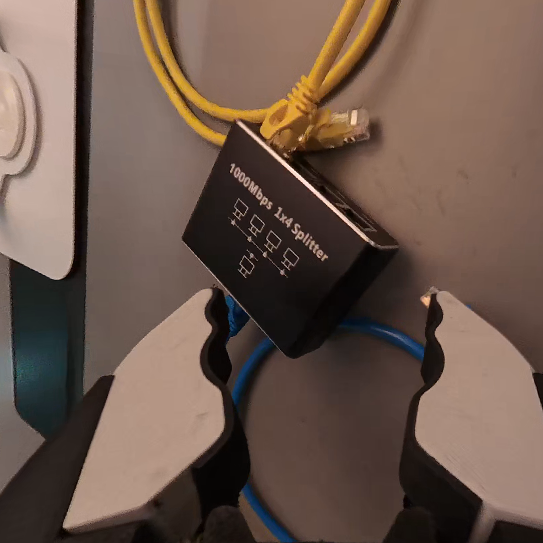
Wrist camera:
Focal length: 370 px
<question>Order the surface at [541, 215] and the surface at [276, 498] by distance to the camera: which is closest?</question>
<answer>surface at [541, 215]</answer>
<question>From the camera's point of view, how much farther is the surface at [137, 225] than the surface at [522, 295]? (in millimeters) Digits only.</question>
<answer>137</answer>
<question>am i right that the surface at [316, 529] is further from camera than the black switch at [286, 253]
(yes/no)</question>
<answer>yes</answer>
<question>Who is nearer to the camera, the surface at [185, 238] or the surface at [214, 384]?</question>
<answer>surface at [214, 384]</answer>
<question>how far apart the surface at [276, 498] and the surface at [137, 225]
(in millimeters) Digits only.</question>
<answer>194</answer>
